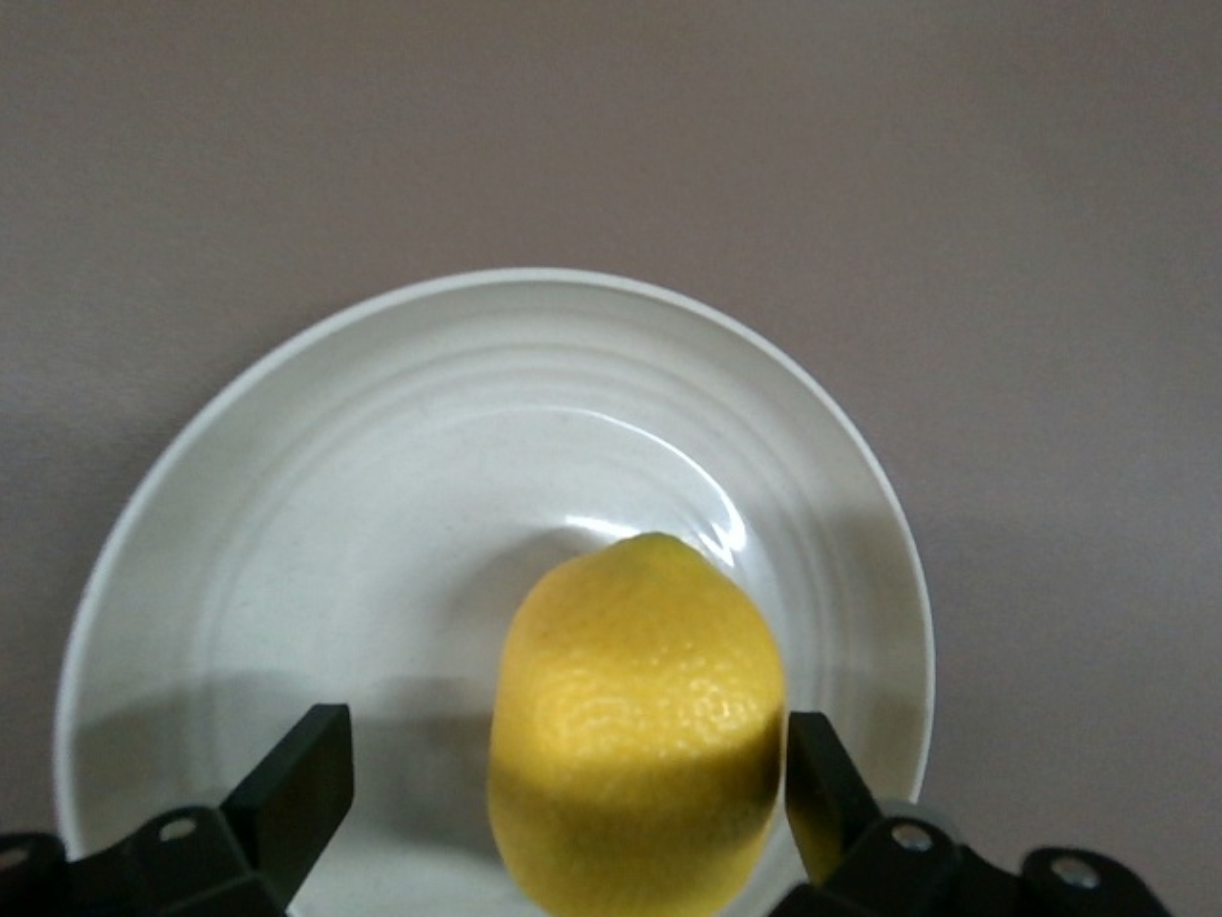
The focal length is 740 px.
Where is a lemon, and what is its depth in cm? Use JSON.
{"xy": [638, 723], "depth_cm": 13.0}
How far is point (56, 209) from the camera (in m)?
0.162
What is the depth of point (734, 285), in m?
0.209
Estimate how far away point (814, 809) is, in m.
0.128
